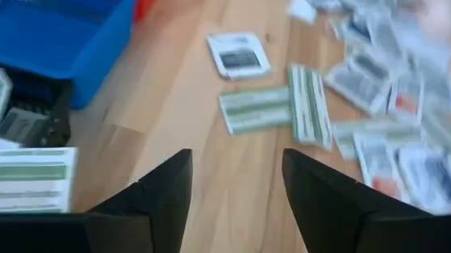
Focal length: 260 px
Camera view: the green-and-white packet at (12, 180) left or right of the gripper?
Left.
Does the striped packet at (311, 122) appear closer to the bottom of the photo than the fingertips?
No.
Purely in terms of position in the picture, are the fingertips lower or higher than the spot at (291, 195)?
Higher.
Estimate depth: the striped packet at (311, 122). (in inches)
8.9in.
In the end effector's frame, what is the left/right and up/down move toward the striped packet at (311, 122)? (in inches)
2.9in to the right and 1.1in down.
